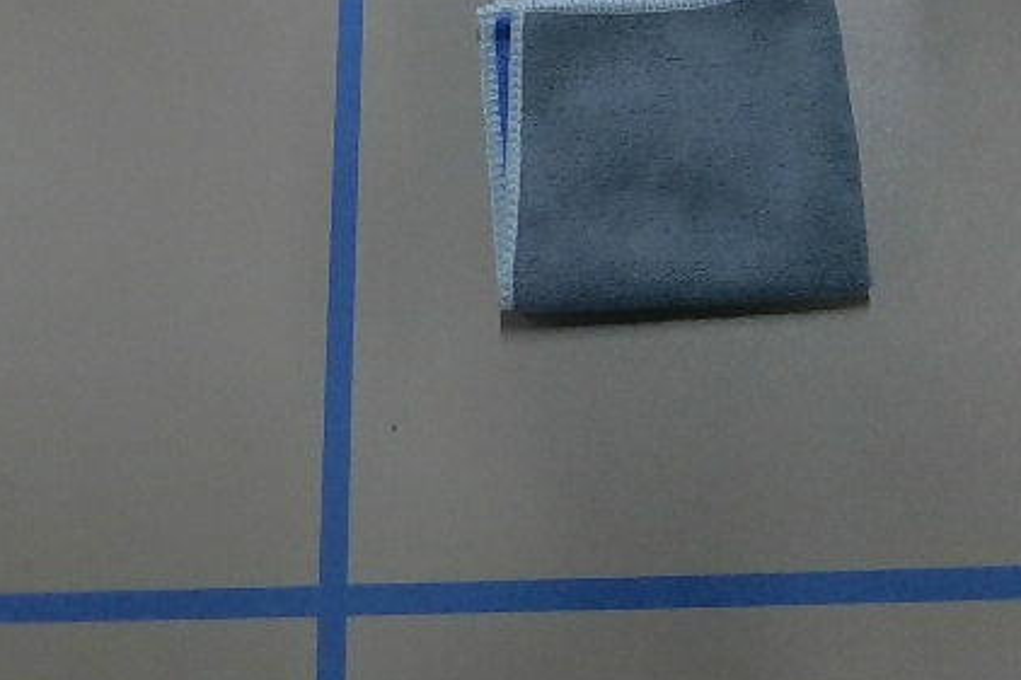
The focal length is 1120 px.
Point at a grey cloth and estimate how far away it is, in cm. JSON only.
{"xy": [671, 136], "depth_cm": 39.1}
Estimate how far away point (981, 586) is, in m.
0.346
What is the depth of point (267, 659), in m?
0.374
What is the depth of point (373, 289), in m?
0.403
